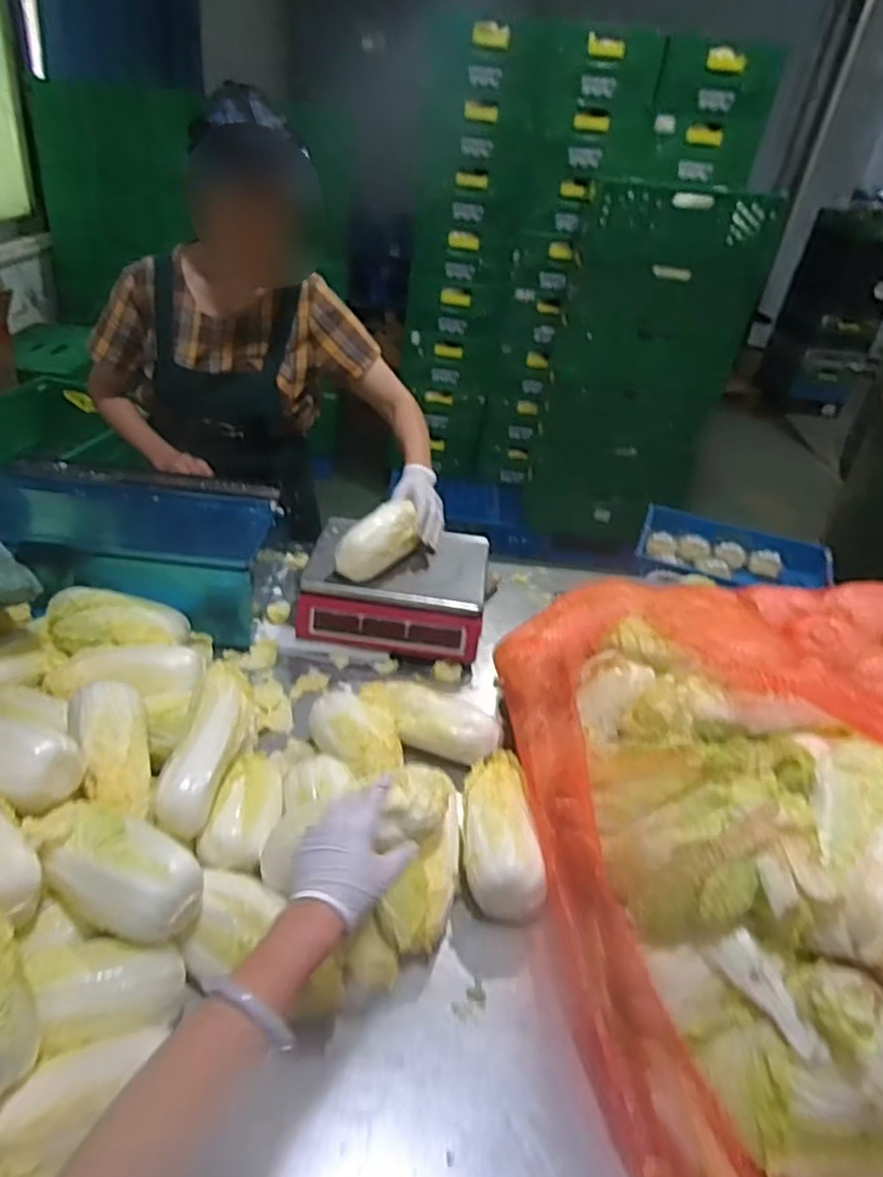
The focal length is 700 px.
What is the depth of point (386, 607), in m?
1.139
